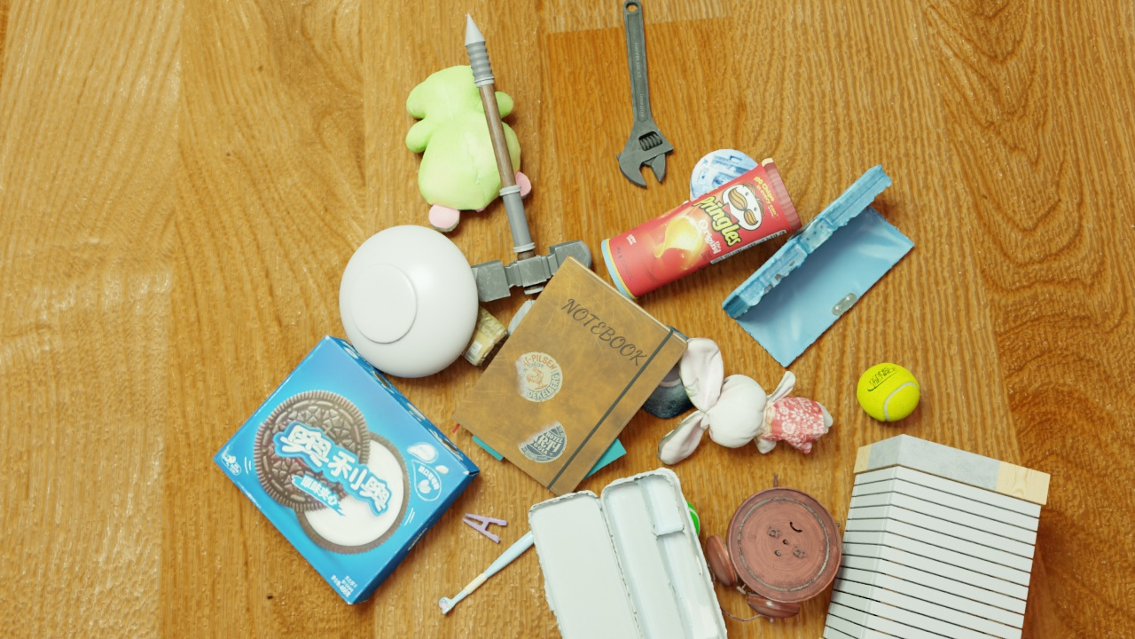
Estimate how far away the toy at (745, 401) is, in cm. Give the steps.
Edge pixels: (669, 432), (828, 432)
Actual size across the line of sight ≈ 17.8 cm
Size in pixels = 828 − 669 = 159 px
Focal length ≈ 810 px
Depth = focal length × actual size ÷ size in pixels = 810 × 17.8 ÷ 159 = 90.7 cm
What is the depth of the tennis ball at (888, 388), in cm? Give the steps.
Edge pixels: (856, 392), (920, 392)
Actual size across the line of sight ≈ 7.2 cm
Size in pixels = 920 − 856 = 64 px
Depth = focal length × actual size ÷ size in pixels = 810 × 7.2 ÷ 64 = 91.1 cm
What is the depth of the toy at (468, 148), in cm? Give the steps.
Edge pixels: (440, 69), (483, 210)
Actual size across the line of sight ≈ 18.2 cm
Size in pixels = √((483 − 440)² + (210 − 69)²) = 147 px
Depth = focal length × actual size ÷ size in pixels = 810 × 18.2 ÷ 147 = 100.3 cm
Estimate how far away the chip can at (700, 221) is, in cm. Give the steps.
Edge pixels: (609, 273), (788, 192)
Actual size across the line of sight ≈ 22.6 cm
Size in pixels = √((788 − 609)² + (273 − 192)²) = 196 px
Depth = focal length × actual size ÷ size in pixels = 810 × 22.6 ÷ 196 = 93.4 cm
